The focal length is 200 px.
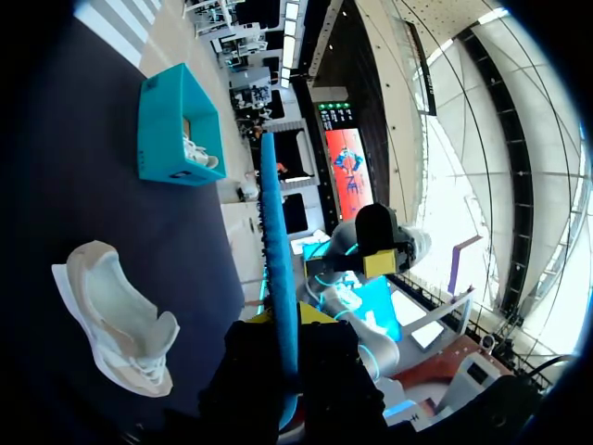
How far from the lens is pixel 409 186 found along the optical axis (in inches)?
225.08

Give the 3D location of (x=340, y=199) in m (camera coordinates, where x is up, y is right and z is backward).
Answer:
(1.073, 1.796, -7.496)

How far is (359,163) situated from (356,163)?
157mm

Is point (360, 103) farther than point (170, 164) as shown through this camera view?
Yes

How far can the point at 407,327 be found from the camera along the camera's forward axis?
1683mm

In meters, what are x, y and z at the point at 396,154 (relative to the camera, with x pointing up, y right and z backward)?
(2.413, 3.361, -5.561)

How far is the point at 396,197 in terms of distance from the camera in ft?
19.237

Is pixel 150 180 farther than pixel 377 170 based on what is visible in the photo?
No

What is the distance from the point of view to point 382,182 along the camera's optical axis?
6435 mm

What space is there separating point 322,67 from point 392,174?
5.414 meters

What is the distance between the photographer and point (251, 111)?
20.879ft

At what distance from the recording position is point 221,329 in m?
0.643

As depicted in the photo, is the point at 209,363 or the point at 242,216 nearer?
the point at 209,363

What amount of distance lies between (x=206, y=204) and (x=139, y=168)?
17.98 inches

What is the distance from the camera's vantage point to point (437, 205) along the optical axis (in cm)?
449.2

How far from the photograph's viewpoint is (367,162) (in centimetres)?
715.6

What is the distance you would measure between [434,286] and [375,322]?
4064 mm
